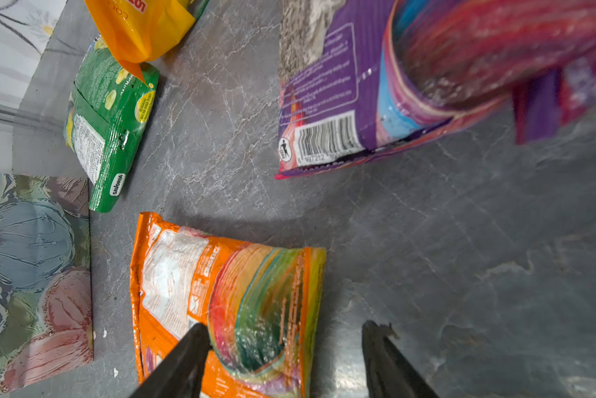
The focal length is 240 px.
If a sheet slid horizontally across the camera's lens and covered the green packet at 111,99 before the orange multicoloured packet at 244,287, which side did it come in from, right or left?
left
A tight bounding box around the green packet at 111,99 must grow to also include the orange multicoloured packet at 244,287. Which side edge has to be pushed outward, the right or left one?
right
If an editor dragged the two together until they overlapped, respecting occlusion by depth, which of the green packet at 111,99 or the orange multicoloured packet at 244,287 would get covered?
the green packet
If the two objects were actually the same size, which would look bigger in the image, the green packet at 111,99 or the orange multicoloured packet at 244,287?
the orange multicoloured packet
